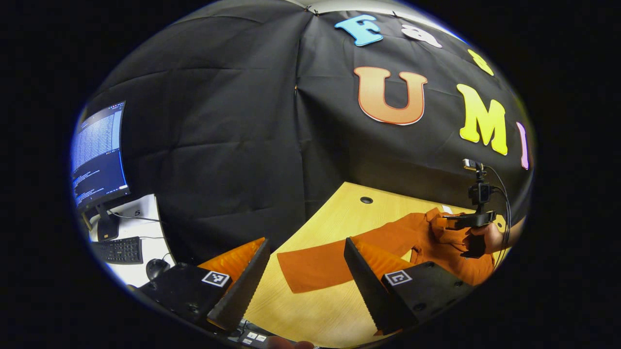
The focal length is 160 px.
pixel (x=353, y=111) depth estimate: 572 millimeters
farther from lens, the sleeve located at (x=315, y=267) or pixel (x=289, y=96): pixel (x=289, y=96)
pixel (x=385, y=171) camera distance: 618 millimeters
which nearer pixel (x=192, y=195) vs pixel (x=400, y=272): pixel (x=400, y=272)
